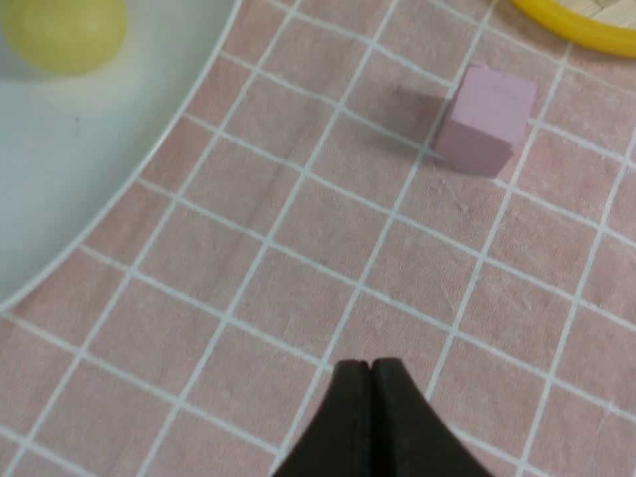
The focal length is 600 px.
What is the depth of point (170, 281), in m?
0.28
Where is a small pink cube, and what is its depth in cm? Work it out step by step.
Position in the image: (486, 119)
Opposite edges: (464, 171), (506, 73)
Span in pixels = sqrt((506 - 464)**2 + (171 - 73)**2) = 107 px
Real span ~ 5.0 cm
Distance = focal length * real span / span in pixels = 600 * 5.0 / 107 = 28.0 cm
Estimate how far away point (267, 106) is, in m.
0.31
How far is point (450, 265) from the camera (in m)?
0.29
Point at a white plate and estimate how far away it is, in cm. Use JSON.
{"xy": [5, 199], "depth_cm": 27.7}
